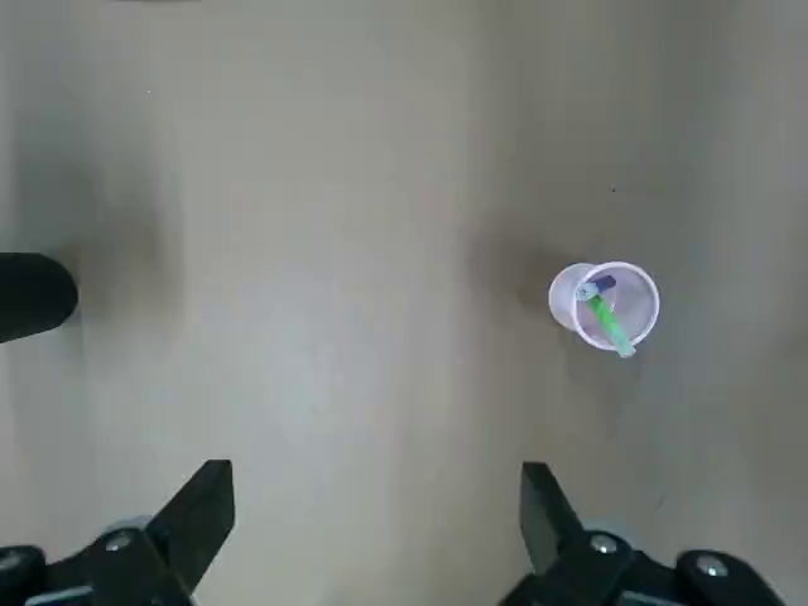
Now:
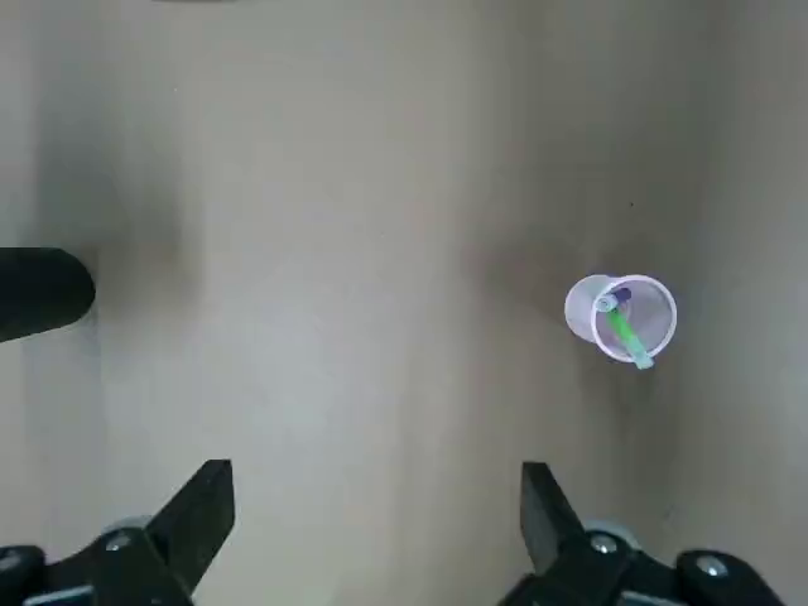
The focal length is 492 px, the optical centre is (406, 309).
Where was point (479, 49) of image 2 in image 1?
[453, 41]
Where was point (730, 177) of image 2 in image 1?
[712, 162]
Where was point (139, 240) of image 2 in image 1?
[120, 242]
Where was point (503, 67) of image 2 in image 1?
[478, 58]
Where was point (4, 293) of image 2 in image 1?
out of view
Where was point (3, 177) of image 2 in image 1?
out of view
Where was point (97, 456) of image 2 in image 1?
[85, 459]
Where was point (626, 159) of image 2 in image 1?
[606, 147]
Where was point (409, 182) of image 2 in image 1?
[388, 176]
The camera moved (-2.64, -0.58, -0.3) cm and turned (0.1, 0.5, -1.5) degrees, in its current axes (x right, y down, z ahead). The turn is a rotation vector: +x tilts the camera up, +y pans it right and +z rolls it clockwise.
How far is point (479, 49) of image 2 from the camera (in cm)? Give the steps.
In image 1: (453, 41)
Lens distortion: small
With the camera's turn undone = (453, 41) rotated by (-0.1, -0.5, 1.5) degrees = (456, 44)
Disparity in x = 456 - 479 = -23 px
Pixels from centre = 456 - 406 = 50 px
Depth = (focal length × move right - pixels from centre × move ahead) / disparity = (492 × (-2.64) - 50 × (-0.3)) / (-23) = (-1298.88 - (-15)) / (-23) = -1283.88 / (-23) = 55.8 cm
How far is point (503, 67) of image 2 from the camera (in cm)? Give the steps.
In image 1: (478, 58)
Lens distortion: small
With the camera's turn undone = (478, 58) rotated by (-0.1, -0.5, 1.5) degrees = (480, 61)
Disparity in x = 480 - 503 = -23 px
Pixels from centre = 480 - 406 = 74 px
Depth = (focal length × move right - pixels from centre × move ahead) / disparity = (492 × (-2.64) - 74 × (-0.3)) / (-23) = (-1298.88 - (-22.2)) / (-23) = -1276.68 / (-23) = 55.5 cm
